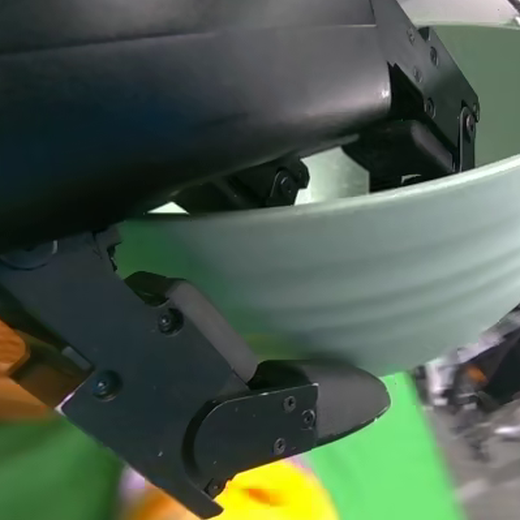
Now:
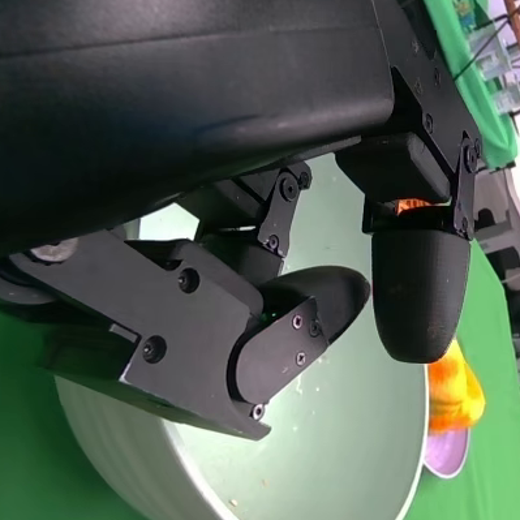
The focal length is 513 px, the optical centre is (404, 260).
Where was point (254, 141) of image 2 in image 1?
on the gripper
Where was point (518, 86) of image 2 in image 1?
hidden
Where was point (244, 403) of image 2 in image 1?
on the gripper
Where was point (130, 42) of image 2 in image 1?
on the gripper
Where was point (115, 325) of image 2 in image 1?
on the gripper
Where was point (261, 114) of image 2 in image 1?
on the gripper
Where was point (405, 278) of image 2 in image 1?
out of view
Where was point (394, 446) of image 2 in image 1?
out of view
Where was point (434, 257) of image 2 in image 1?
out of view
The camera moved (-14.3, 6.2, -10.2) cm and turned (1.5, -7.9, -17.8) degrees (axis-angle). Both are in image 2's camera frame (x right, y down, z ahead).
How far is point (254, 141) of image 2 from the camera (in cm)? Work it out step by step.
Match in image 1: it moves with the camera, so can't triangulate
Depth ≈ 7.1 cm
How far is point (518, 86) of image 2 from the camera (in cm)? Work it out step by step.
Match in image 1: hidden, so can't triangulate
Depth ≈ 109.8 cm
